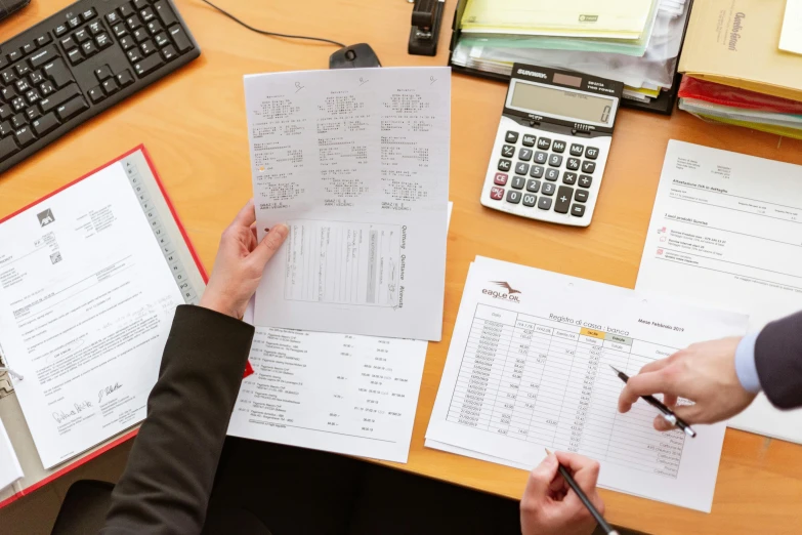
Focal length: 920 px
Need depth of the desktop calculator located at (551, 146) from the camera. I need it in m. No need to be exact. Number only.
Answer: 1.01
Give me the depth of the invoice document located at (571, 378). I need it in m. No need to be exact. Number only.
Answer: 0.97
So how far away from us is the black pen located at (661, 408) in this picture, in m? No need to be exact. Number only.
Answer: 0.92
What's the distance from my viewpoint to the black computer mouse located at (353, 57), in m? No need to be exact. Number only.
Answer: 1.06
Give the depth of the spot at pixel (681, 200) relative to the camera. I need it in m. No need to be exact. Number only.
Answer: 1.00
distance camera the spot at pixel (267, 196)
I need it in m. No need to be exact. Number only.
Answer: 1.01
